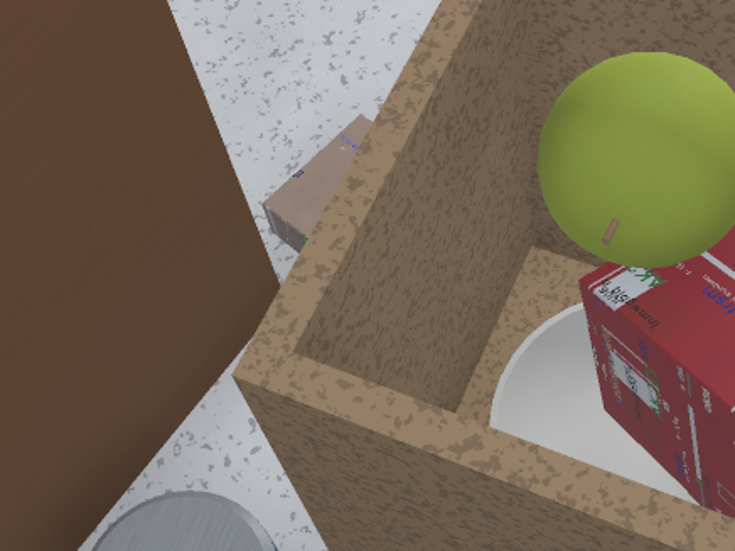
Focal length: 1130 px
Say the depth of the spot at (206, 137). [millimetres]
around 445 mm
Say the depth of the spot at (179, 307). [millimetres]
around 489 mm
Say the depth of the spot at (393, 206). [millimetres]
around 343 mm
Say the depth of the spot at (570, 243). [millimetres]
around 543 mm
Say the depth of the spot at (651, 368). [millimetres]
around 370 mm
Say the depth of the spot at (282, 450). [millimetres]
around 346 mm
